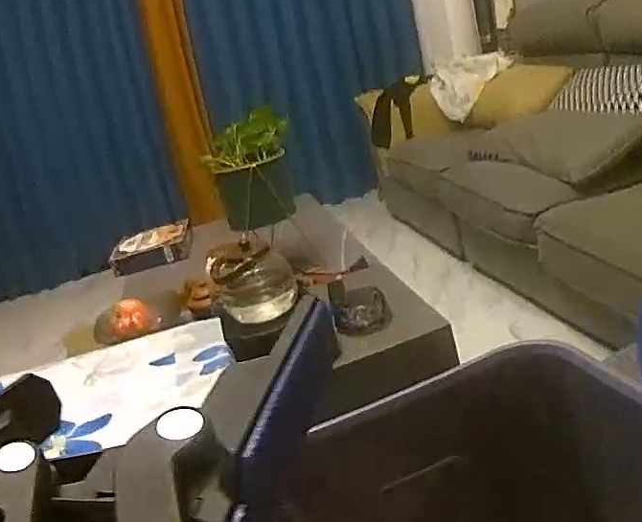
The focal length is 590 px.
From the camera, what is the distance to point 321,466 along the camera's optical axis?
0.358m

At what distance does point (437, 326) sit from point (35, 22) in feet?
9.479

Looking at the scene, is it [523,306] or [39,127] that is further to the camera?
[39,127]

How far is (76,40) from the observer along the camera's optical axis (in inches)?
114.42

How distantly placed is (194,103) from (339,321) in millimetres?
2370

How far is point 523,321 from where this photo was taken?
1690 millimetres

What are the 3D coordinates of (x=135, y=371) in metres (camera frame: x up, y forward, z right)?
(-0.121, 0.614, -0.204)

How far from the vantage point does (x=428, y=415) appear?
0.366 m

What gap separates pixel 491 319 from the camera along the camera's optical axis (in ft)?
5.805

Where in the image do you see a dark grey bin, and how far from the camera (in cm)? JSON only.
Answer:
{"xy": [389, 456], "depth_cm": 36.6}

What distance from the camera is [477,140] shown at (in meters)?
2.074

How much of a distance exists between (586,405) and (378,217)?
2.699m

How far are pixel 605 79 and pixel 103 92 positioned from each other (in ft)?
8.291

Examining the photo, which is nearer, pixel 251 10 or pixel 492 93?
pixel 492 93

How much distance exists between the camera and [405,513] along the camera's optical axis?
373 mm

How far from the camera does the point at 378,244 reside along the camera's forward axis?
8.673 ft

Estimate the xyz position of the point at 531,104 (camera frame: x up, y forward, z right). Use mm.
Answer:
(588, 2082, 787)

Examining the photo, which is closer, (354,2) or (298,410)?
(298,410)
